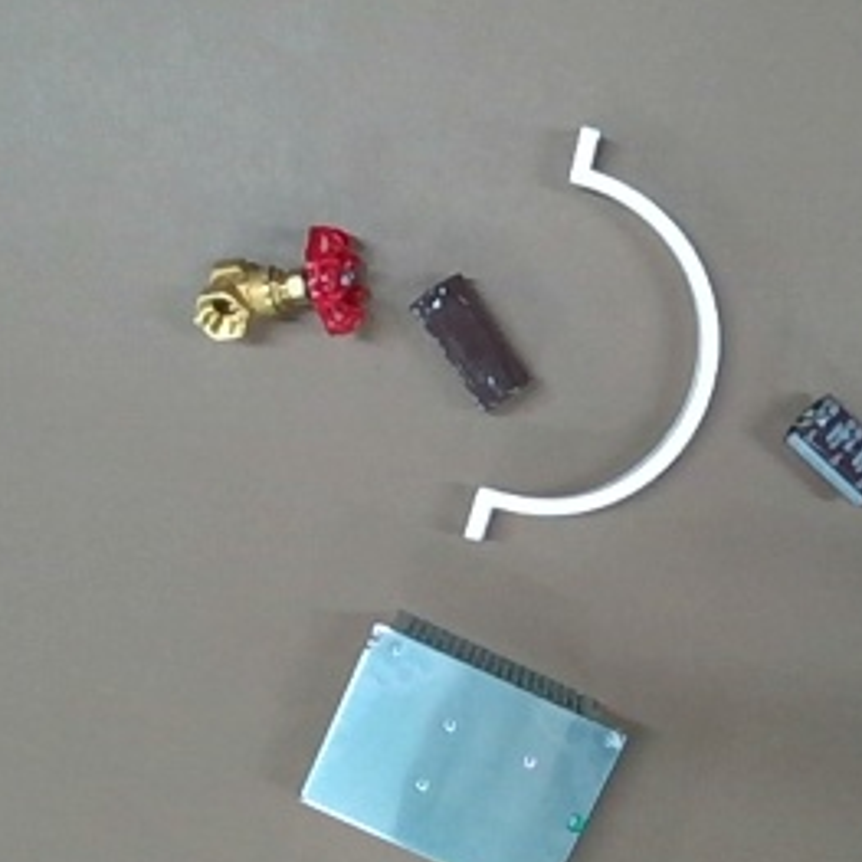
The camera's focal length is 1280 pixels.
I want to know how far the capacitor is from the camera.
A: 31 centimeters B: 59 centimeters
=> B
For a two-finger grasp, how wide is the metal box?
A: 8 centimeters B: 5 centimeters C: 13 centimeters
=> C
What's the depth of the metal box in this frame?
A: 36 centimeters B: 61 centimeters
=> B
